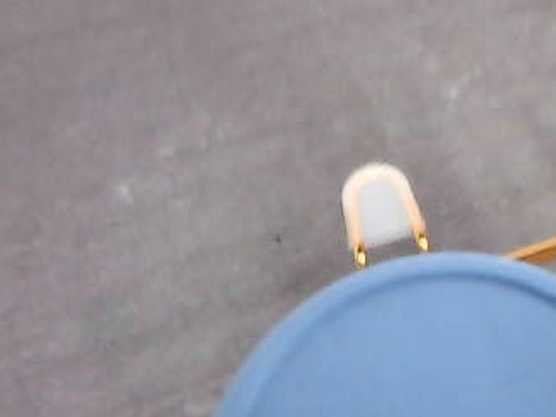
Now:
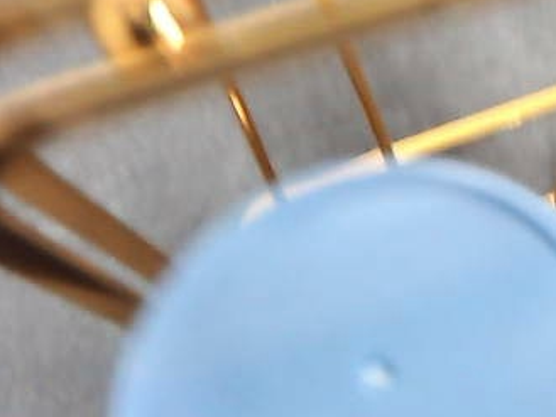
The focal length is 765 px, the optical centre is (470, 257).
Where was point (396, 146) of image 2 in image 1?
hidden
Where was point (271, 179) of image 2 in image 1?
hidden
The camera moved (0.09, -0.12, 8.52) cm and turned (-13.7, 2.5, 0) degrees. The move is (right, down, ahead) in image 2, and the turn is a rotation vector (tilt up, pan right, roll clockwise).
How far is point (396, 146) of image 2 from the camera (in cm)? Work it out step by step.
Same point in image 1: hidden, so can't triangulate
Depth by eye ≈ 25.9 cm
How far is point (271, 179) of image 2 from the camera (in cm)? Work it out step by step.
Same point in image 1: hidden, so can't triangulate
Depth by eye ≈ 25.2 cm
